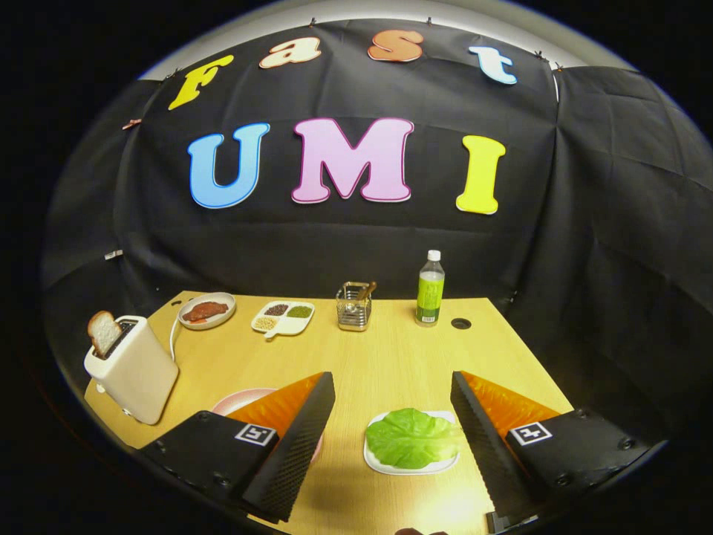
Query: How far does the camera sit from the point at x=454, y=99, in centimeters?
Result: The estimated depth of the point at x=454, y=99 from the camera is 58.0 centimeters.
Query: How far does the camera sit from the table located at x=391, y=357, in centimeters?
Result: The estimated depth of the table located at x=391, y=357 from the camera is 48.1 centimeters.
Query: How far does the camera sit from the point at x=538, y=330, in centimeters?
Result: The estimated depth of the point at x=538, y=330 from the camera is 76.4 centimeters.
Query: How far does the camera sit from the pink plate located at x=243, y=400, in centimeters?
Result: The estimated depth of the pink plate located at x=243, y=400 from the camera is 32.2 centimeters.
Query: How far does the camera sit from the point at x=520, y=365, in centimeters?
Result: The estimated depth of the point at x=520, y=365 from the camera is 38.8 centimeters.
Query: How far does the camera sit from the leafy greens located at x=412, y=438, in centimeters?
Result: The estimated depth of the leafy greens located at x=412, y=438 from the camera is 25.4 centimeters.
